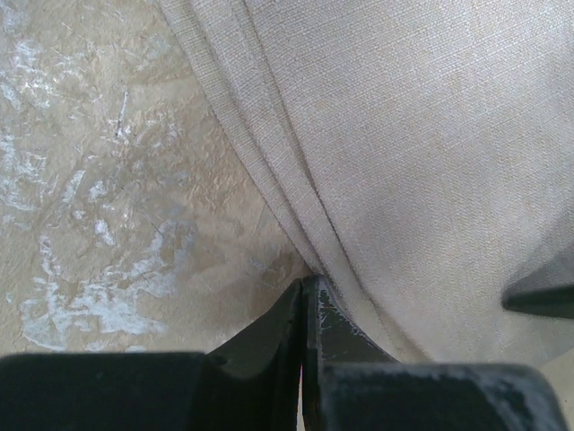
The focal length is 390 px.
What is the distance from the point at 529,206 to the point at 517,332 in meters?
0.061

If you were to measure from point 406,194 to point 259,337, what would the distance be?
8.6 cm

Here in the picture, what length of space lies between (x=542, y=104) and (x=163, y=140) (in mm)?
146

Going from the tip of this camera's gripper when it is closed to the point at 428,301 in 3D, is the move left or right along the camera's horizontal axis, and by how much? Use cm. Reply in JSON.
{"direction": "right", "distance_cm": 5.1}

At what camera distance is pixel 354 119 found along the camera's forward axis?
13.9cm

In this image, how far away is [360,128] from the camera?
0.140 metres

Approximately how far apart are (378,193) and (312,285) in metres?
0.043

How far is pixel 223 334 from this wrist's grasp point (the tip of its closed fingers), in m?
0.038

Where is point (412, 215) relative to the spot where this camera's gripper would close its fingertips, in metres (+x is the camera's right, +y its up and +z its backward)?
(0.041, 0.026, -0.002)

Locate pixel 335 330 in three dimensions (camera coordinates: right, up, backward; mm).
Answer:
(12, -28, -93)

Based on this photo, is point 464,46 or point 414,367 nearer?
point 414,367

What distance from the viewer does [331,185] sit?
0.142 metres

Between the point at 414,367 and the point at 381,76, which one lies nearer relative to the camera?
the point at 414,367

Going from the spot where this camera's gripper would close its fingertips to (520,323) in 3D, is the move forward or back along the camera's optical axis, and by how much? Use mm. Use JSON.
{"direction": "forward", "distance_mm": 19}

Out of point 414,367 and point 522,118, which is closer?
point 414,367

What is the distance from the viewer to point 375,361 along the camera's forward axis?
0.074 metres

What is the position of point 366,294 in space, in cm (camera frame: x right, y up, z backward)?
(3.2, -3.2, -15.4)

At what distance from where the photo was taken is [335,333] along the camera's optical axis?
0.298 ft

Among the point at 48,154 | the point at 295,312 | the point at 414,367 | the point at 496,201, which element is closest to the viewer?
the point at 414,367

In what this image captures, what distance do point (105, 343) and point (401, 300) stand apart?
4.46 inches

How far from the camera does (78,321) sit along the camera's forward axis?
0.141 meters

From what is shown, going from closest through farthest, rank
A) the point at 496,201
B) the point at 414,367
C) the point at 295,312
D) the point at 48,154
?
the point at 414,367 → the point at 295,312 → the point at 48,154 → the point at 496,201

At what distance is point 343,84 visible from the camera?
13.6 centimetres

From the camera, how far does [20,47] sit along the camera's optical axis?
4.76 inches

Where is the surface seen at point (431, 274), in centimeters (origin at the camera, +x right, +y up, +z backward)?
(6.1, -2.5, -15.6)

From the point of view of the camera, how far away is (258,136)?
135mm
